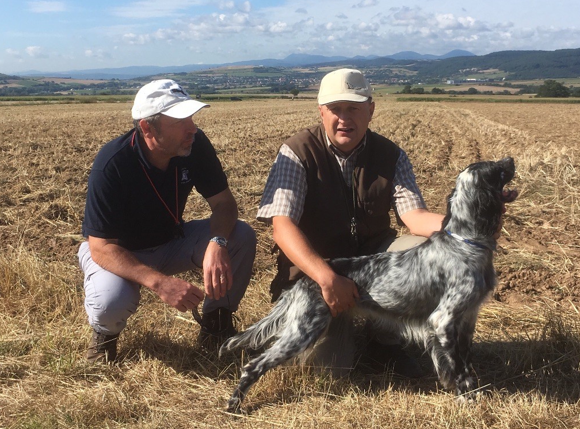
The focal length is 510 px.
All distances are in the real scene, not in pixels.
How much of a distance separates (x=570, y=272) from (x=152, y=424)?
4.29 meters

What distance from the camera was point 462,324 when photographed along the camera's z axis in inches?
128

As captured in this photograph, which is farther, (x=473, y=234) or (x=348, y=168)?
(x=348, y=168)

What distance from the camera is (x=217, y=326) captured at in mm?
4013

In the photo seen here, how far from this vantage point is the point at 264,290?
4.98 metres

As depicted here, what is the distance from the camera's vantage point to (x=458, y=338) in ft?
10.6

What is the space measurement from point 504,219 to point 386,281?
4297 mm

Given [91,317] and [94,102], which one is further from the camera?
[94,102]

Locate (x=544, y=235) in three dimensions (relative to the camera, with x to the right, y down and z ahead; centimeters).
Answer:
(311, 26, 628)

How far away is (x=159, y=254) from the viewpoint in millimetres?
4008

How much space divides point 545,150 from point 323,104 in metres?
10.8

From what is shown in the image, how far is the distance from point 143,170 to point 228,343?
1361mm

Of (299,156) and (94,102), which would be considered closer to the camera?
(299,156)

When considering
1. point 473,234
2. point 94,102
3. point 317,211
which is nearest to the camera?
point 473,234

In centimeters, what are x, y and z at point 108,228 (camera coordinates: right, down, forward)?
(-124, 10, 348)

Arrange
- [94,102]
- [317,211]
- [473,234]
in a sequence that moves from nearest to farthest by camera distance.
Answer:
[473,234] → [317,211] → [94,102]

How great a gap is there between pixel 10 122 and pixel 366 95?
22.9 meters

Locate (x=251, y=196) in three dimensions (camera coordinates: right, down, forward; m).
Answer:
(-0.64, -0.30, 8.47)

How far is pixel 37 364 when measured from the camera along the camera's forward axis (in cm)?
355

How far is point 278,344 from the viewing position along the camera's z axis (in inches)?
128

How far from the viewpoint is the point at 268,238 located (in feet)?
21.3

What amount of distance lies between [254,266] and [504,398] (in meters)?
3.02

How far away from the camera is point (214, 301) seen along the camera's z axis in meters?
3.90
